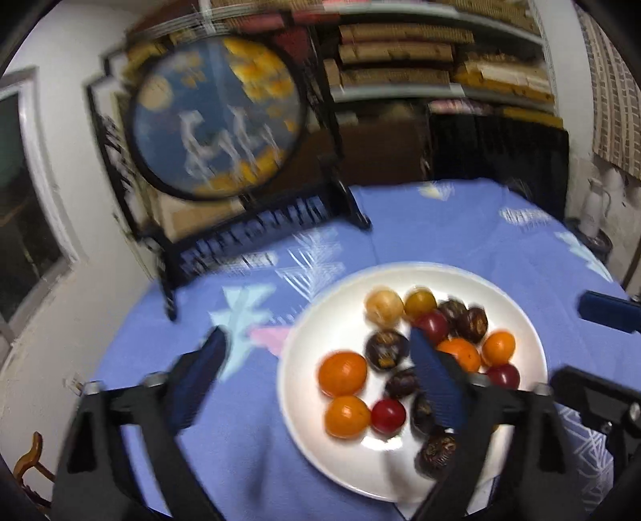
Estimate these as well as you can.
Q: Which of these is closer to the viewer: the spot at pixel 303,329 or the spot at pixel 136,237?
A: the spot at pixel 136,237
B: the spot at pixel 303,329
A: B
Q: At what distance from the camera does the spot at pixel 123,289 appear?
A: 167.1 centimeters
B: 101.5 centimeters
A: B
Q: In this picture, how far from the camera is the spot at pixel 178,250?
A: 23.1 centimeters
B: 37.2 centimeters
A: B
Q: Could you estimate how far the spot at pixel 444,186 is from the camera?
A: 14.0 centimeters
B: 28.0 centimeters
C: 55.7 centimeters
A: C
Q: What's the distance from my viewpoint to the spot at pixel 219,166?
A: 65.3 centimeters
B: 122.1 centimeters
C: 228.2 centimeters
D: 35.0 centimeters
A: D
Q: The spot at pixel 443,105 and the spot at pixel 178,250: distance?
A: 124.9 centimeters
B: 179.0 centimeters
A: A
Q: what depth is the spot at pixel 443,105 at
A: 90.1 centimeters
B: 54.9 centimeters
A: A
